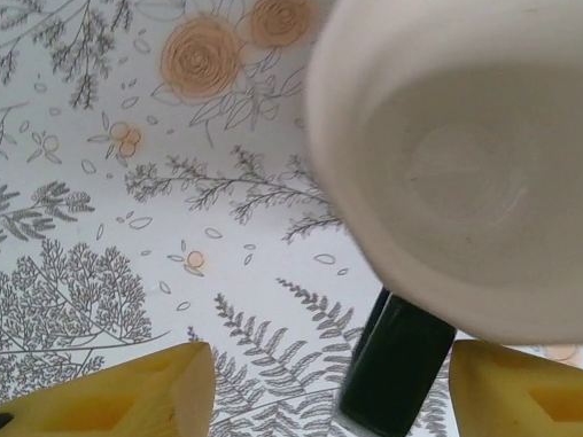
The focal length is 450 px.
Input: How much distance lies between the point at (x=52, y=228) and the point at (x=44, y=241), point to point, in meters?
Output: 0.007 m
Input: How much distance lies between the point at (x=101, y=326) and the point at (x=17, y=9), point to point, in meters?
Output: 0.166 m
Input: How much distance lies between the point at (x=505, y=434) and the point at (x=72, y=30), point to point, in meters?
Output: 0.246 m
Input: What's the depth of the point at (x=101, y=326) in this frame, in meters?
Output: 0.215 m
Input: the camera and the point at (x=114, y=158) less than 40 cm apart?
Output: yes
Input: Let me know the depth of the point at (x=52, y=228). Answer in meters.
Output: 0.223 m
